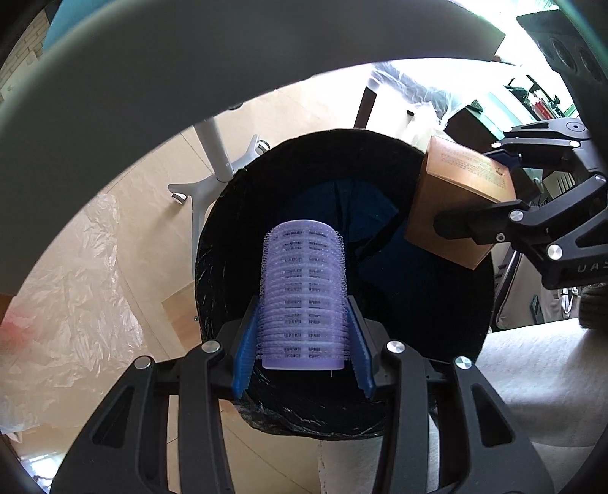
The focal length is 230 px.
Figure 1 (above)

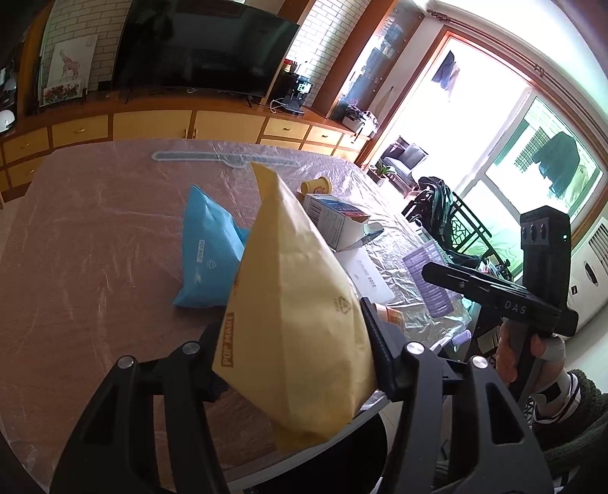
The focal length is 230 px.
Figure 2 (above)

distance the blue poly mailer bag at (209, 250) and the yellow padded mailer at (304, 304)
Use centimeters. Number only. 10.9
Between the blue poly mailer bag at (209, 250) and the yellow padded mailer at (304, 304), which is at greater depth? blue poly mailer bag
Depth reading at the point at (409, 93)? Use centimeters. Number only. 195.2
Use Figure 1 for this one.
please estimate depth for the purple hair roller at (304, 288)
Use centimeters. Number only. 9.6
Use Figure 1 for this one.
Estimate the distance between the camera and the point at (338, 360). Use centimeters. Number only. 8.8
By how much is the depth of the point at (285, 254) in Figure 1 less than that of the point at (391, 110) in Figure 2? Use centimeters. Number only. 204.0
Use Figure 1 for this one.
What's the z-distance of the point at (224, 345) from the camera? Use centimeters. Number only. 7.8
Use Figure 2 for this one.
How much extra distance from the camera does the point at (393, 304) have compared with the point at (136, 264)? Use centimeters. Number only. 11.2
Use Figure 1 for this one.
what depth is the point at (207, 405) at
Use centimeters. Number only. 4.9
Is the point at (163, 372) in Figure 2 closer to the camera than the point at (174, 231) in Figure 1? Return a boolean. true
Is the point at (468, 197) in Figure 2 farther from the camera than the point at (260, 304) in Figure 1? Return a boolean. true
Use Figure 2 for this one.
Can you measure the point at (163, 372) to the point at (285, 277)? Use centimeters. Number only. 5.3
